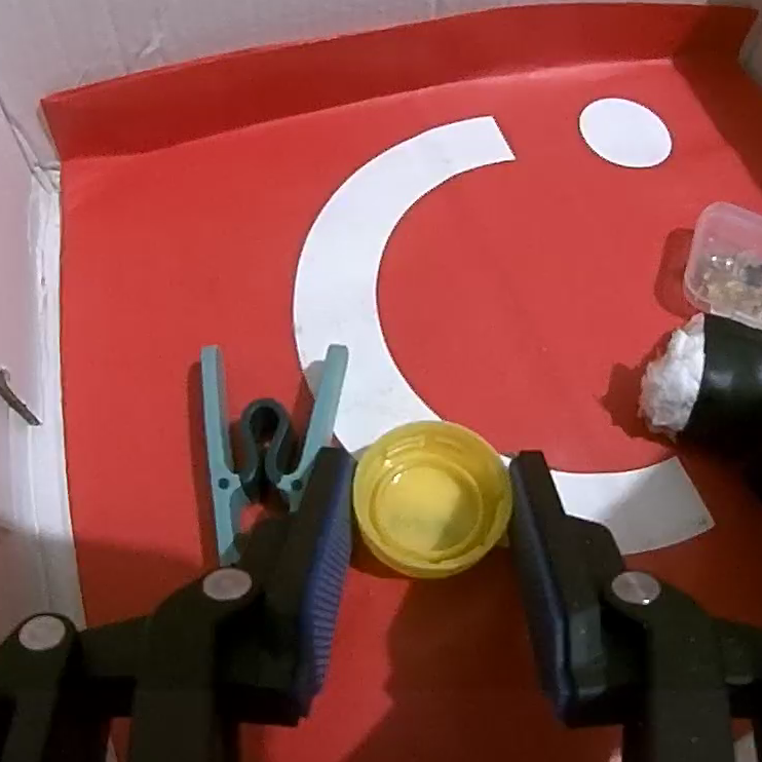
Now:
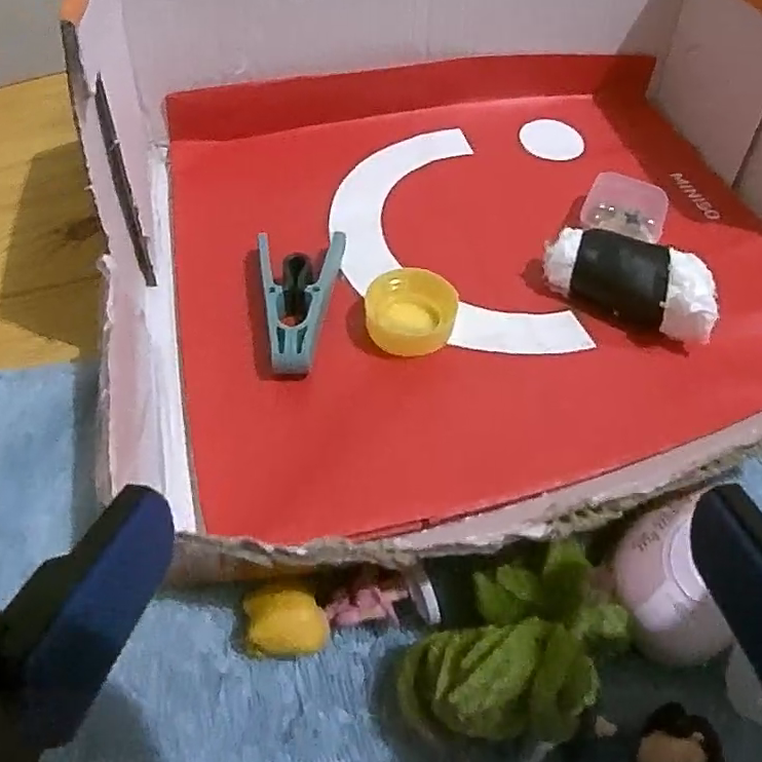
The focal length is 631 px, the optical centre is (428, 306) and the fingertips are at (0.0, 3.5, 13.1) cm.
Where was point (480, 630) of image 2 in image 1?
out of view
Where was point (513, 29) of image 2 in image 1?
out of view
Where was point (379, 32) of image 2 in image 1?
out of view
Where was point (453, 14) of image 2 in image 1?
out of view
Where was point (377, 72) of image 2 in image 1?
[365, 36]
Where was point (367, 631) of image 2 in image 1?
out of view
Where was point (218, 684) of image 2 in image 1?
out of view
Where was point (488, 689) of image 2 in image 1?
out of view
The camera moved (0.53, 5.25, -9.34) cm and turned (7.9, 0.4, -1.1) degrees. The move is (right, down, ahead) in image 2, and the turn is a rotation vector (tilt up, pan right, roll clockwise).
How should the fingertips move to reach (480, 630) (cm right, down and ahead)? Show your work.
Match in image 1: out of view, so can't triangulate
Depth by eye: about 12.7 cm
Right of the camera: about 1.1 cm
Down from the camera: about 7.2 cm
Offset = (right, down, depth) - fingertips = (1.1, 7.2, 12.7) - (0.0, 3.5, 13.1) = (1.1, 3.7, -0.4) cm
If I closed now, would that point be between the fingertips? no
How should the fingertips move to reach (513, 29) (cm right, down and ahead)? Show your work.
Match in image 1: out of view, so can't triangulate
Depth by eye: about 28.8 cm
Right of the camera: about 4.2 cm
Down from the camera: about -13.7 cm
Offset = (right, down, depth) - fingertips = (4.2, -13.7, 28.8) - (0.0, 3.5, 13.1) = (4.2, -17.2, 15.7) cm
If I closed now, would that point be between the fingertips? no
